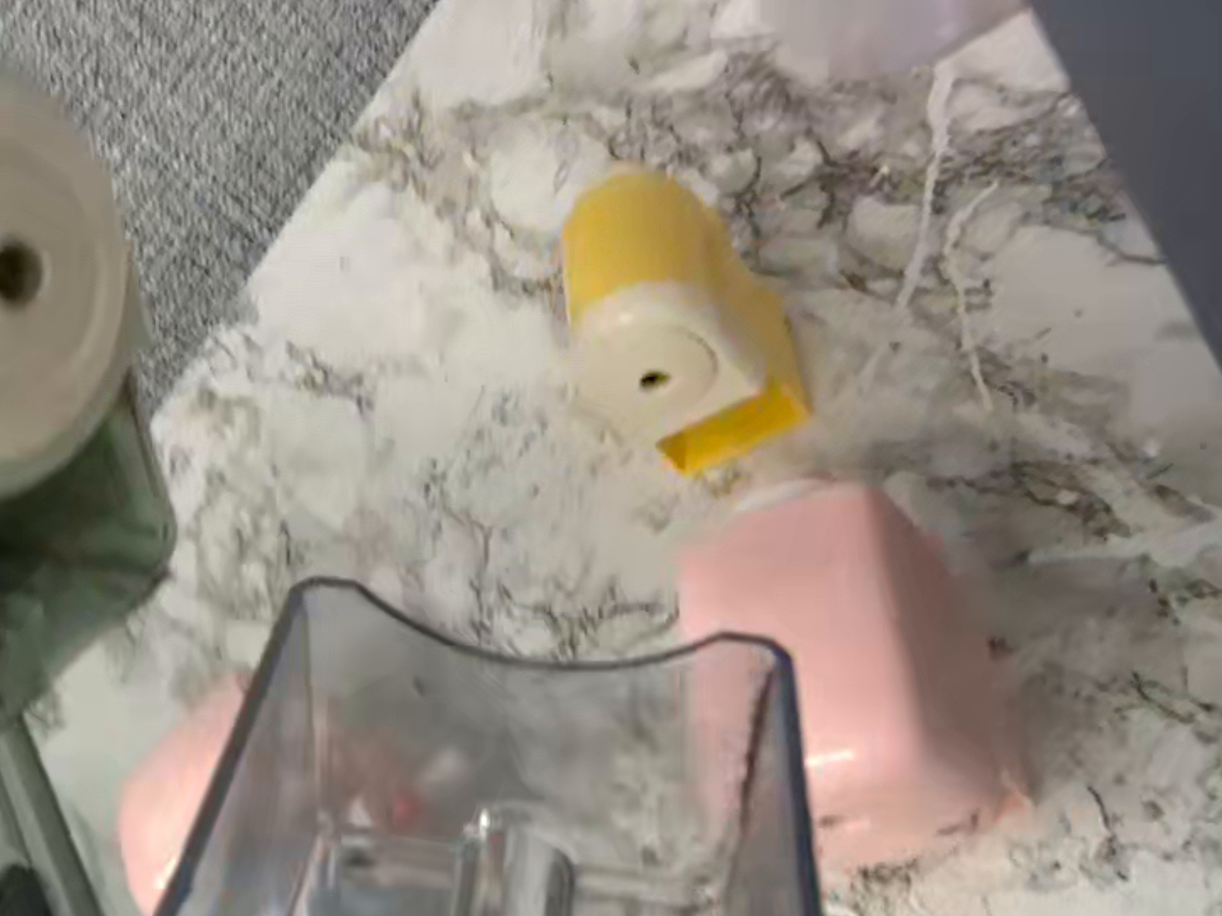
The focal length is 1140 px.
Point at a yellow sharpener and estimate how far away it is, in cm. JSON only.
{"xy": [678, 320], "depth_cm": 32.2}
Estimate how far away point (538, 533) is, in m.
0.429
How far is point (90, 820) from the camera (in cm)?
52.9
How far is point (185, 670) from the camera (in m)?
0.536
